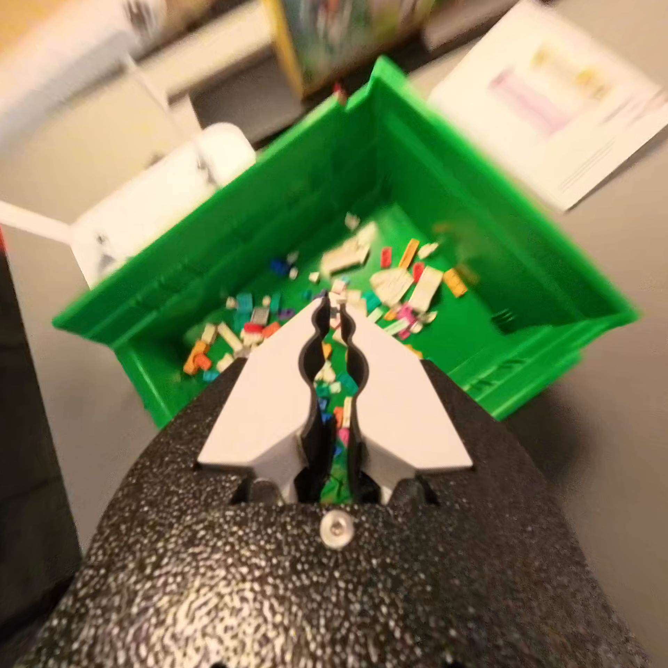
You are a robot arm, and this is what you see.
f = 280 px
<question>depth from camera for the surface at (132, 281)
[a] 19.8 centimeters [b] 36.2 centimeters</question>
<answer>[a]</answer>
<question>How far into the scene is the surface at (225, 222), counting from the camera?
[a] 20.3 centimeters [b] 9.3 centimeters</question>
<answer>[a]</answer>
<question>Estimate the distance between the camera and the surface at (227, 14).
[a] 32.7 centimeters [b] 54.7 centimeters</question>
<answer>[a]</answer>
